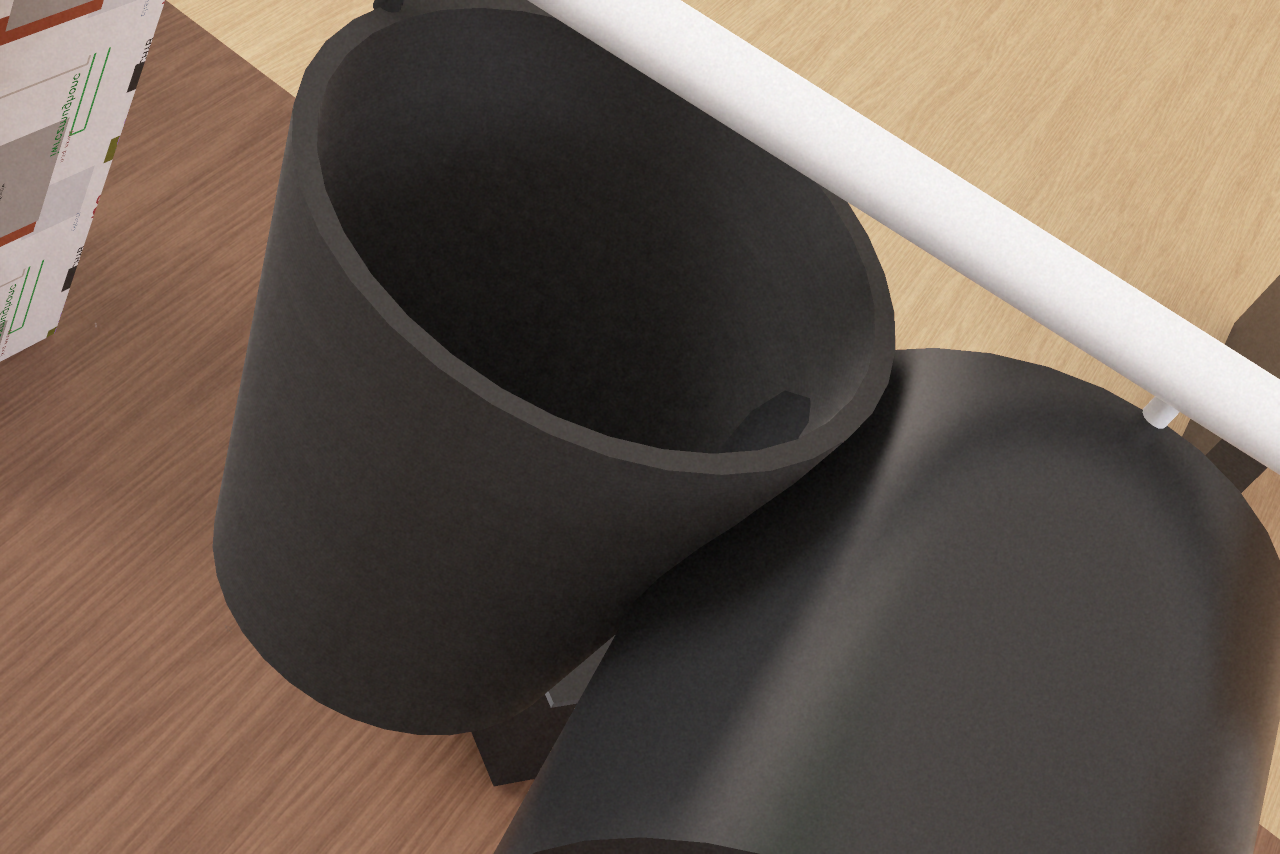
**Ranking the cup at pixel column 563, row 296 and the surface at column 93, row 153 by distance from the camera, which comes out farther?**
The surface at column 93, row 153.

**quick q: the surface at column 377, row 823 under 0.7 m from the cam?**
Yes.

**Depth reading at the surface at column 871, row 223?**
2.162 m.

